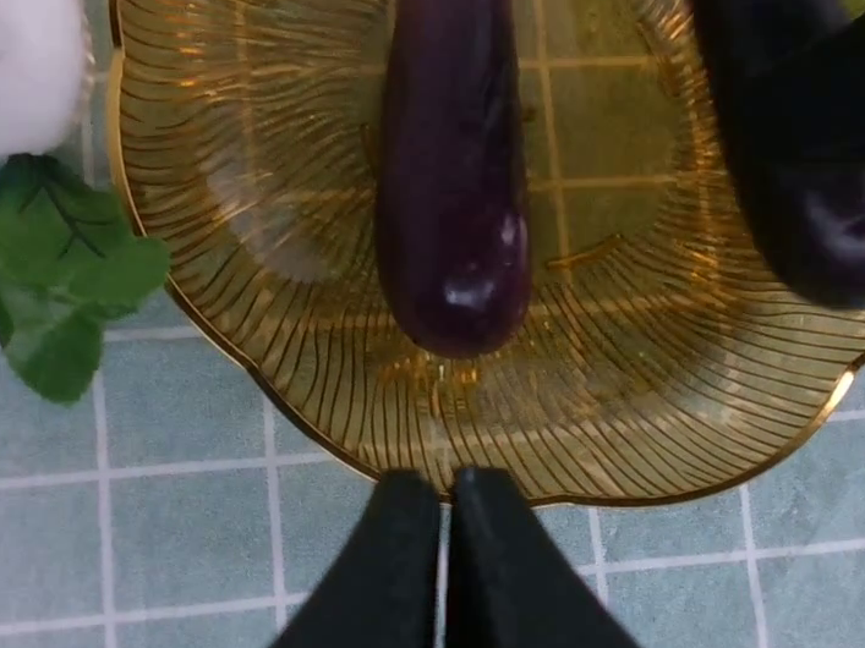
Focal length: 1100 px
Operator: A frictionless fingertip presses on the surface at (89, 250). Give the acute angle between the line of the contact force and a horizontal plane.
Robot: approximately 58°
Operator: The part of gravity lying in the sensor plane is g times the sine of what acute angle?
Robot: approximately 10°
